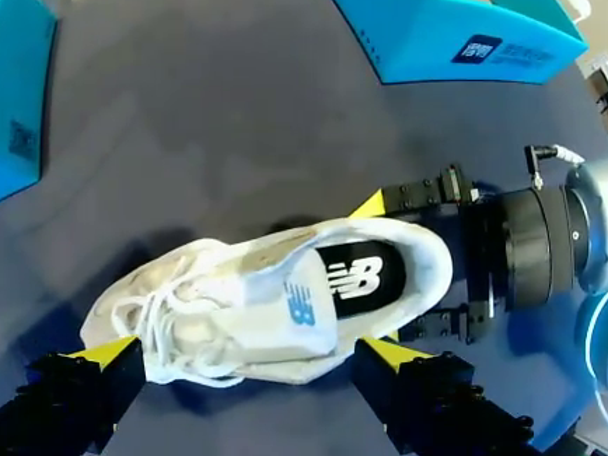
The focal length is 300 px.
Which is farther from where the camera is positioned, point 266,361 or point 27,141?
point 27,141

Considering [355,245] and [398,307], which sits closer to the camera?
[398,307]

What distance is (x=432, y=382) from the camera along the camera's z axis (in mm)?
67

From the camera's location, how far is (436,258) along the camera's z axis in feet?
0.559

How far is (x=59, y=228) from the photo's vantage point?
237 millimetres

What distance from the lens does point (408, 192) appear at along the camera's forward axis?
0.224 metres

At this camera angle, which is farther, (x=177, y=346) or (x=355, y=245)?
(x=355, y=245)

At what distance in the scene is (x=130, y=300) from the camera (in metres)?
0.171

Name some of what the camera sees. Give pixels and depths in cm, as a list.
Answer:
- dark insole (357, 284): 23.2 cm

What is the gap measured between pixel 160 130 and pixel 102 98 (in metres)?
0.097

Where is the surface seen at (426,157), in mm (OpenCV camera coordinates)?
(134, -74, 294)

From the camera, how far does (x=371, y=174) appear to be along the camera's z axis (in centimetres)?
28.4

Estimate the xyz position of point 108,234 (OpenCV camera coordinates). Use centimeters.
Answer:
(-19.0, 0.6, 24.5)

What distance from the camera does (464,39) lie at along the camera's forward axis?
22.1 centimetres

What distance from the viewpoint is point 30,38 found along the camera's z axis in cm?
19.6

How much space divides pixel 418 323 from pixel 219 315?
0.152 meters

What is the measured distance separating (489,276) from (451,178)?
7.8cm

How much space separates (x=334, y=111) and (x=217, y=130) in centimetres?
11.9
